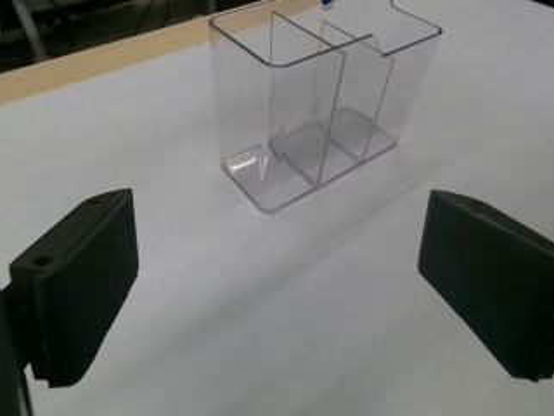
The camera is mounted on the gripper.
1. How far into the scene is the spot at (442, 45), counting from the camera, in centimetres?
around 39.7 cm
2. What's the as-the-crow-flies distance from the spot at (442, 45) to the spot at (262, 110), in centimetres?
around 30.2 cm
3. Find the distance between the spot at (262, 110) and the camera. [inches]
around 7.2 in
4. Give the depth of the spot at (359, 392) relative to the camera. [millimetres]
around 174 mm
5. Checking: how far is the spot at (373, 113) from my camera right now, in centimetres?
around 23.5 cm
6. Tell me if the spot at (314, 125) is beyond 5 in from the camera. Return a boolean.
true
